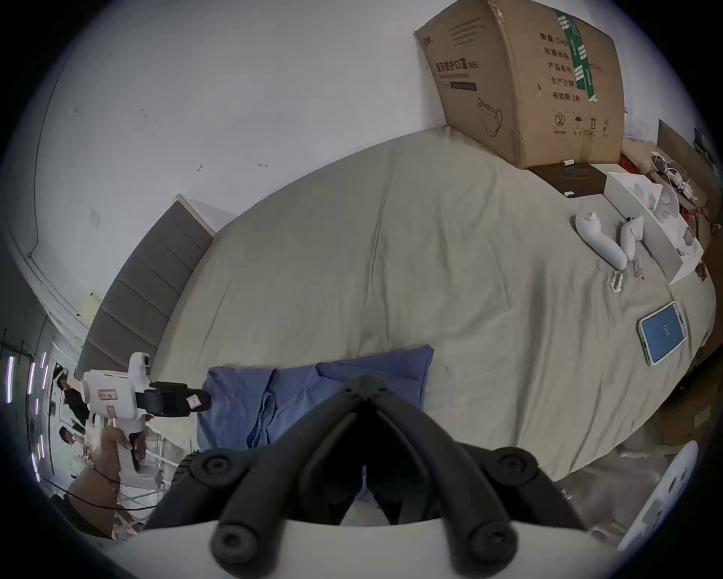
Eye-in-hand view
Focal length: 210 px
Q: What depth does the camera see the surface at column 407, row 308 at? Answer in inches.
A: Approximately 12.2 in.
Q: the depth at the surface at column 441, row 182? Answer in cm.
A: 47.0 cm, roughly.
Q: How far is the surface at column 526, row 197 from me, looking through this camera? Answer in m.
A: 0.338 m or so.
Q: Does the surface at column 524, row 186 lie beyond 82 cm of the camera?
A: No
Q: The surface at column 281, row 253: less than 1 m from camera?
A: Yes
